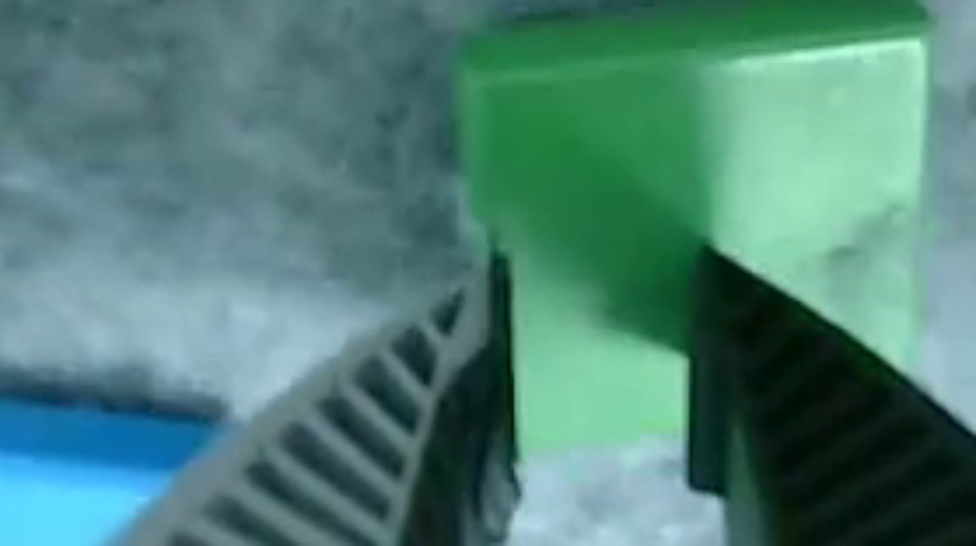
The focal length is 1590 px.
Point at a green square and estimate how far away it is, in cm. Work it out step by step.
Pixel: (753, 131)
Opposite edges: (497, 243), (918, 194)
Span in pixels = √((918 - 497)² + (243 - 194)²) = 424 px
True span ≈ 3.1 cm
Depth = focal length × true span / span in pixels = 1590 × 3.1 / 424 = 11.6 cm
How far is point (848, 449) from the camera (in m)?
0.10
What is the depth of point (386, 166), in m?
0.12
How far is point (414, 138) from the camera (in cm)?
11.4
